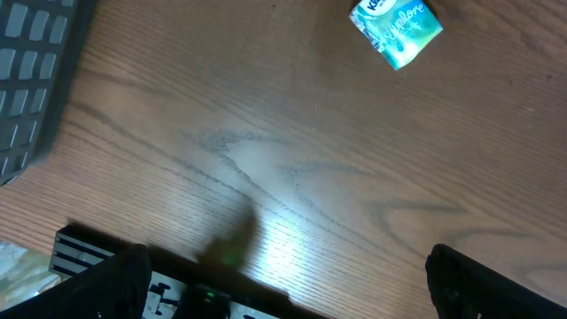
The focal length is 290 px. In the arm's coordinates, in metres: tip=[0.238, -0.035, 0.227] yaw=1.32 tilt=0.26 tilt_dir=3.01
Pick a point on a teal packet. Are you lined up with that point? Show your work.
Teal packet: pixel (399, 25)
Spot straight below the gripper: (291, 147)
Error right in the image ≈ 0.099 m
Error up in the image ≈ 0.125 m
Image right, in the arm's axes = (cos(yaw), sin(yaw)) = (cos(1.32), sin(1.32)) = (0.248, 0.969)
Image up, in the arm's axes = (-sin(yaw), cos(yaw)) = (-0.969, 0.248)
Move = error right × image right + error up × image up = 0.099 × (0.248, 0.969) + 0.125 × (-0.969, 0.248) = (-0.097, 0.127) m
Goal = tip + move = (0.238, -0.035) + (-0.097, 0.127) = (0.141, 0.092) m
Distance to move = √((-0.097)² + 0.127²) = 0.160 m
Lined up (within 0.02 m)? 0.160 ≥ 0.02, so no
